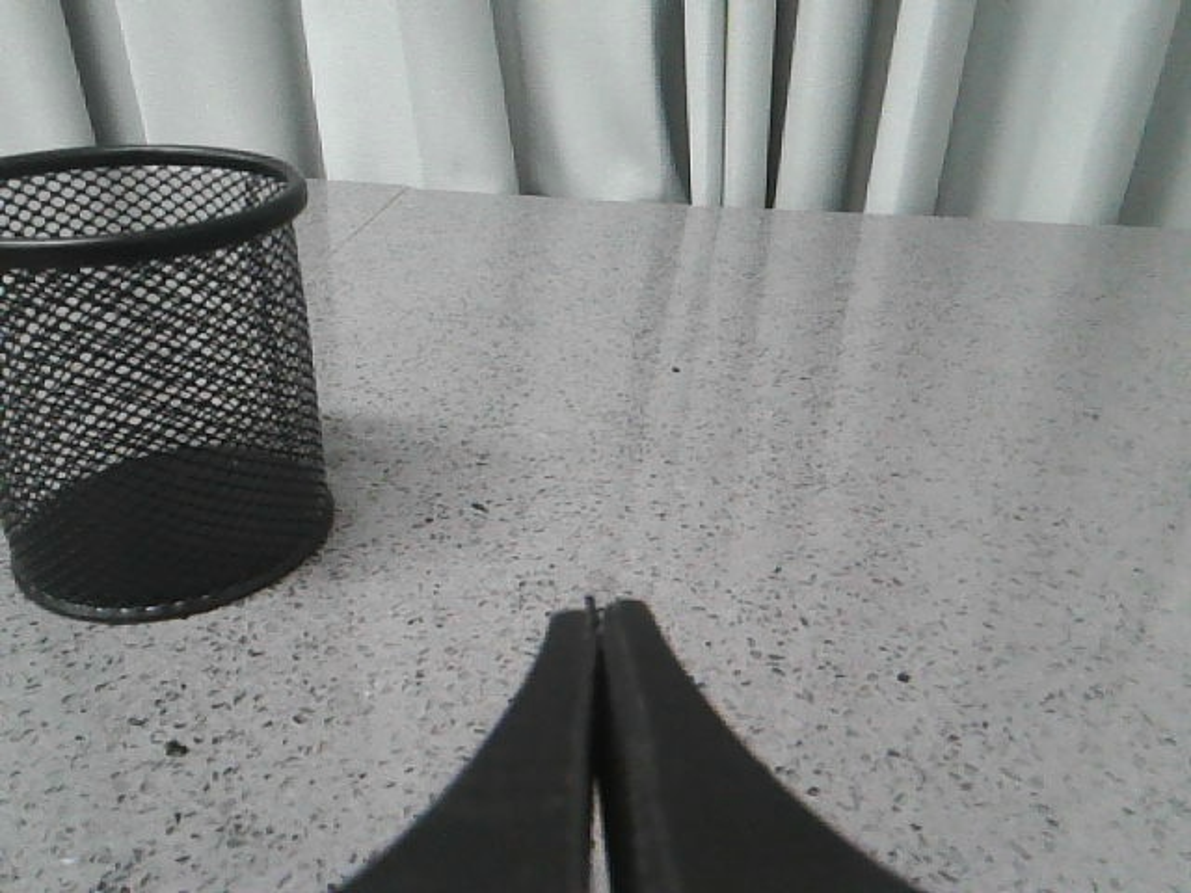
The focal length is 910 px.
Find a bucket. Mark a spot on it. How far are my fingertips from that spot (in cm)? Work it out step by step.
Where the fingertips would meet: pixel (607, 674), depth ≈ 11.7 cm
Bucket: pixel (147, 382), depth ≈ 20.2 cm
Ahead = object depth - fingertip depth = 20.2 - 11.7 = 8.5 cm
Right of the fingertips ≈ -10.1 cm
Down from the fingertips ≈ -4.2 cm
Straight-line distance = √(ahead² + right² + down²) = √(8.5² + (-10.1)² + (-4.2)²) = 13.9 cm
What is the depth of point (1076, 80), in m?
0.56
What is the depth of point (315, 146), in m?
0.62
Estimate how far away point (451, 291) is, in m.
0.43
